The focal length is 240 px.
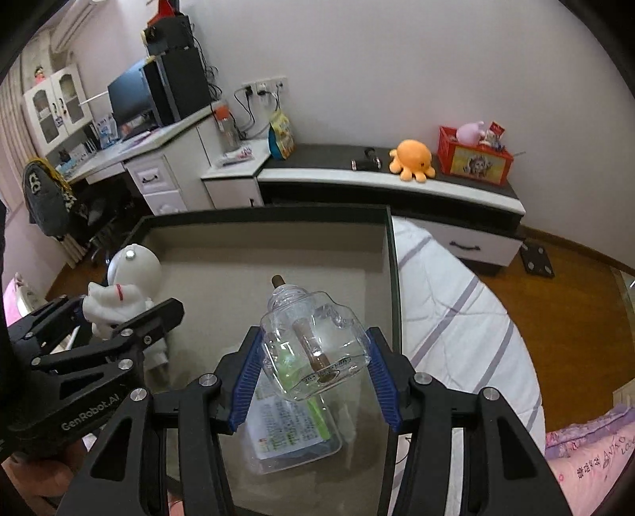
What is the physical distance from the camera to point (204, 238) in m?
0.248

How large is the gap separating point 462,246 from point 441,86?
746mm

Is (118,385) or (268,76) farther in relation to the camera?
(268,76)

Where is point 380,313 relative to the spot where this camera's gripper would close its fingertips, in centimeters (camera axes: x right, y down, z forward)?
(5.3, -0.4, 5.9)

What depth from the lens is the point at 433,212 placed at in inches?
34.72

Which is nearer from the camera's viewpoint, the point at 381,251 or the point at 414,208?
the point at 381,251

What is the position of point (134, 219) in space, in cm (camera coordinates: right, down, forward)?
(-148.4, -43.6, 160.5)

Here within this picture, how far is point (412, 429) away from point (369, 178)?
92.9cm

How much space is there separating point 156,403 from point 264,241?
0.629 ft

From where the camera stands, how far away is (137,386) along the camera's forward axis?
7.5 centimetres

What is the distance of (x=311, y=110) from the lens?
101.3 centimetres

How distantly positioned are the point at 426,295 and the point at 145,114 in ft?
5.714

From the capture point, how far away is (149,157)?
0.783 meters

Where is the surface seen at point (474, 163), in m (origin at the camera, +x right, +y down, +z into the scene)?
(0.678, -0.458, 0.792)

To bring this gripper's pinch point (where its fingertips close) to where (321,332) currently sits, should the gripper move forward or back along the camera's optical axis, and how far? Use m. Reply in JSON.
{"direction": "back", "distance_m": 0.018}

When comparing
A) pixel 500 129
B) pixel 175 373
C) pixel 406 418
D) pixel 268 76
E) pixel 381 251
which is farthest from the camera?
pixel 268 76

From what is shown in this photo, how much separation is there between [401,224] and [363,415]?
0.669 feet

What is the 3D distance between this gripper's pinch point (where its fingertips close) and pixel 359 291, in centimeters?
9.2

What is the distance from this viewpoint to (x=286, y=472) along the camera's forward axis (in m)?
0.124

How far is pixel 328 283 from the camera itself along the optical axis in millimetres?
220

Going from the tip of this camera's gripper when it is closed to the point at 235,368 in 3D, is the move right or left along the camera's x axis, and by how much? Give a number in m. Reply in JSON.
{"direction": "left", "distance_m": 0.030}

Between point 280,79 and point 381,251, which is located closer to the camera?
point 381,251

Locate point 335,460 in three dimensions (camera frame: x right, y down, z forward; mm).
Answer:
(15, 125, 127)

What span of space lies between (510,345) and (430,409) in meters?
0.168

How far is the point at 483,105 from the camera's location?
2.363 feet

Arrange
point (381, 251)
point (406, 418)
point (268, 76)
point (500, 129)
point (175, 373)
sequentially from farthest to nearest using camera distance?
point (268, 76)
point (500, 129)
point (381, 251)
point (175, 373)
point (406, 418)

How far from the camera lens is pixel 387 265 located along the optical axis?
0.611 ft
